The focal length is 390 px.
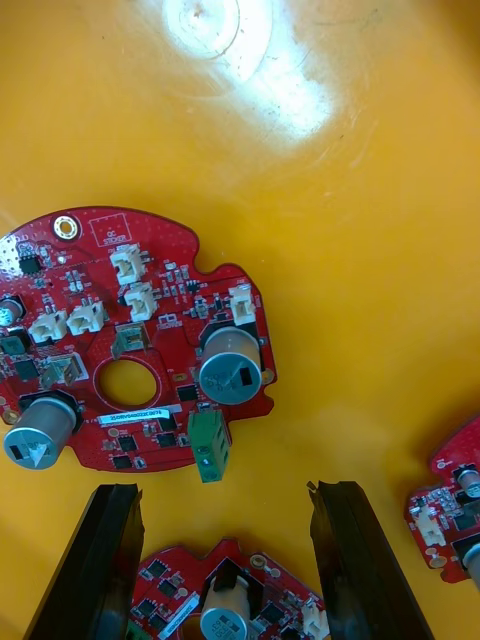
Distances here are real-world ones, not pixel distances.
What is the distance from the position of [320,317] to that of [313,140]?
51mm

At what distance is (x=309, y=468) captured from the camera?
13.4 cm

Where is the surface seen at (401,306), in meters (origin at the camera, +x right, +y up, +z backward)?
(0.051, 0.001, -0.118)

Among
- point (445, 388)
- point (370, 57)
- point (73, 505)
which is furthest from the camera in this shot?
point (73, 505)

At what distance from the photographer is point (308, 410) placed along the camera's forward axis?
5.05 inches

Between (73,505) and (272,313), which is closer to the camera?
(272,313)

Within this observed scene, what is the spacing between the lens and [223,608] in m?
0.126

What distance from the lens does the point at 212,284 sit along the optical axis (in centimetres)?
10.7

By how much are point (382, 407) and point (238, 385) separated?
55 millimetres

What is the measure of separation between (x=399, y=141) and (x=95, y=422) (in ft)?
0.408

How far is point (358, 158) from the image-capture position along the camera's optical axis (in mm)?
107

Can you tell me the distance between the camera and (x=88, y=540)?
0.084 meters

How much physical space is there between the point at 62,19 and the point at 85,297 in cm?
7.3

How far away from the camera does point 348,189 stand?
11.0cm

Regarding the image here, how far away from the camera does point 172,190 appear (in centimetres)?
11.2

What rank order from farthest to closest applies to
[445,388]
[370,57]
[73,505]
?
[73,505], [445,388], [370,57]

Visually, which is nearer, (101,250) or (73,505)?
(101,250)

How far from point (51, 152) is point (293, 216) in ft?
0.233

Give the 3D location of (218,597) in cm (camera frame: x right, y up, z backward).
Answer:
(-0.4, -9.6, -13.0)

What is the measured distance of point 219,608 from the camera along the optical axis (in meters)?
0.126

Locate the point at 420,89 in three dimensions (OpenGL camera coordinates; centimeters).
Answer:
(5.0, 5.8, -10.3)
